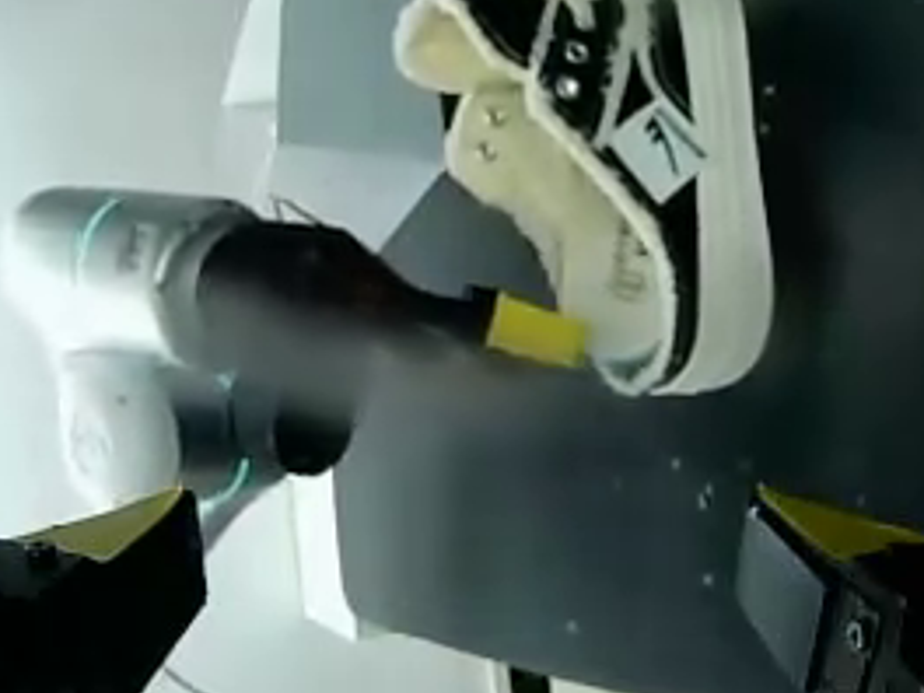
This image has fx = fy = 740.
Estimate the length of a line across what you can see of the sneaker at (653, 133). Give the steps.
Real size ≈ 12.4 cm
Endpoints: (518, 230), (746, 68)
Size in pixels = √((746 - 518)² + (230 - 68)²) = 280 px
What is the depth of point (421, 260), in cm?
63.4
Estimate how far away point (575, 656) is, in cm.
38.6
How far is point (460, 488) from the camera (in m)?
0.539
